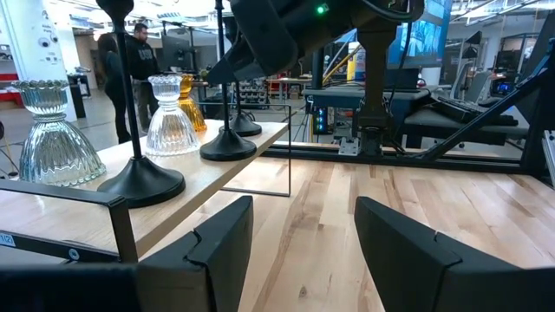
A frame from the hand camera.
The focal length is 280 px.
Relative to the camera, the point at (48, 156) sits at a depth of 10.5 inches.
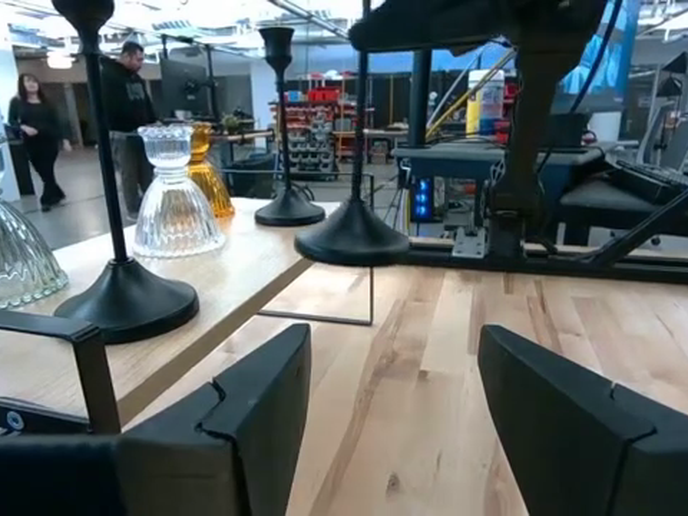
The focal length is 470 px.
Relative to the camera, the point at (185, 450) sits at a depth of 1.9 inches.
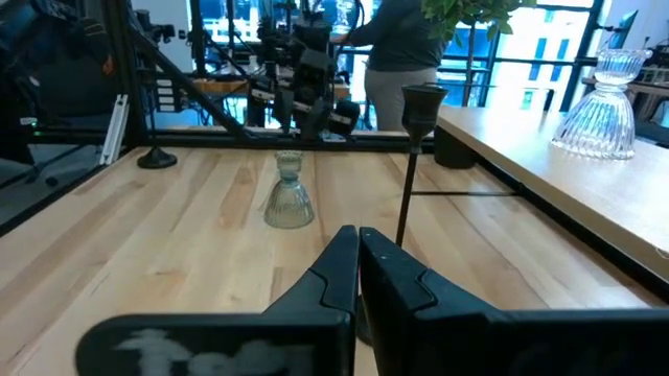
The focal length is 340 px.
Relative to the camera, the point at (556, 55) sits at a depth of 136.9 inches.
